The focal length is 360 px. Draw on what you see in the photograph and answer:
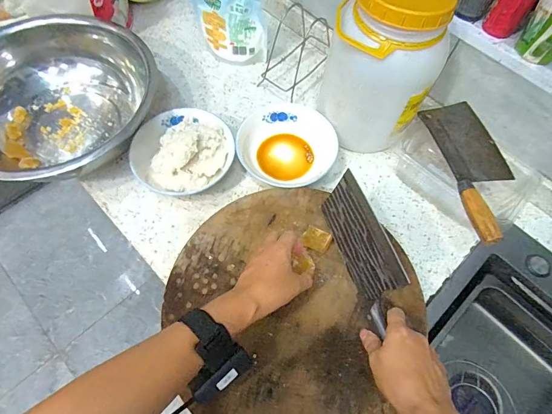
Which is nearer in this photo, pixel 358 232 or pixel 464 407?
pixel 358 232

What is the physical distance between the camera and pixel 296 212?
0.572 meters

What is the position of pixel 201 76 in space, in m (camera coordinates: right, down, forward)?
(-0.160, -0.279, 0.765)

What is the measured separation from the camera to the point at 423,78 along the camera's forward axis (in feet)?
1.731

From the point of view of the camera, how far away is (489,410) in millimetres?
580

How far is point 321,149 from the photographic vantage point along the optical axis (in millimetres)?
669

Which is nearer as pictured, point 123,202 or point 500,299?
point 123,202

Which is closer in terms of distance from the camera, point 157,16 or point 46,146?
point 46,146

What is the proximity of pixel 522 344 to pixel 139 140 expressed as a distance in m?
0.792

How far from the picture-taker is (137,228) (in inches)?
23.63

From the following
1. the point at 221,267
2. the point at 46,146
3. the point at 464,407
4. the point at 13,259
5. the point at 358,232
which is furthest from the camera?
the point at 13,259

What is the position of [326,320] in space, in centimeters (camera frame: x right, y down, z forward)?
(7.0, 15.8, 49.7)

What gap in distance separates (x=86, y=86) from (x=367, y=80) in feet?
1.783

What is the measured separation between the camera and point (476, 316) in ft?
2.316

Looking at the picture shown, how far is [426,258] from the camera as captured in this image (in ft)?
1.971

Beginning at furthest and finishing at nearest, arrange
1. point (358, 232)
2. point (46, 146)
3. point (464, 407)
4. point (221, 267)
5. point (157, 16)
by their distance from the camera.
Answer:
point (157, 16)
point (46, 146)
point (464, 407)
point (221, 267)
point (358, 232)

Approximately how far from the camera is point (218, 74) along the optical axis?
772 millimetres

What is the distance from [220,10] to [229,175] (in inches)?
12.80

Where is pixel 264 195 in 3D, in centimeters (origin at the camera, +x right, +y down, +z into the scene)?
(-1.9, -1.8, 58.5)

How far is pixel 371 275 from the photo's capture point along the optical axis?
1.460 feet

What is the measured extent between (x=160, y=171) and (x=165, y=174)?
1.1cm

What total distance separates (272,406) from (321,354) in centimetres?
8.9

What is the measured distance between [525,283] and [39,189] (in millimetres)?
1700
